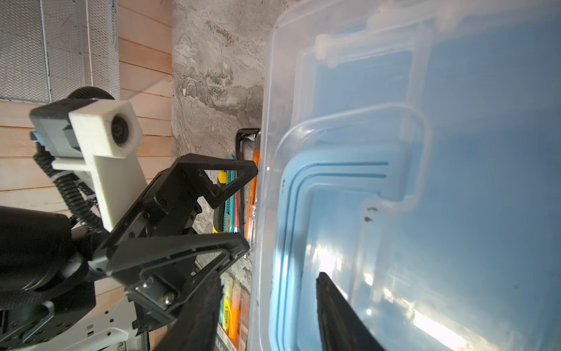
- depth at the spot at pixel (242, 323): 369 mm
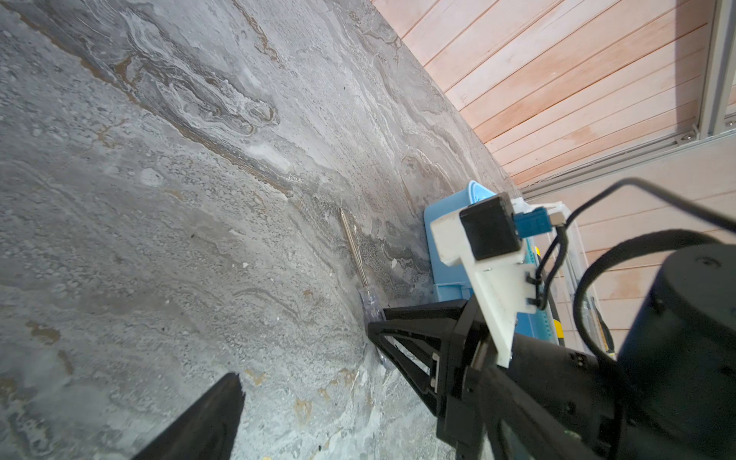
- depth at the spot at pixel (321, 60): 280 mm
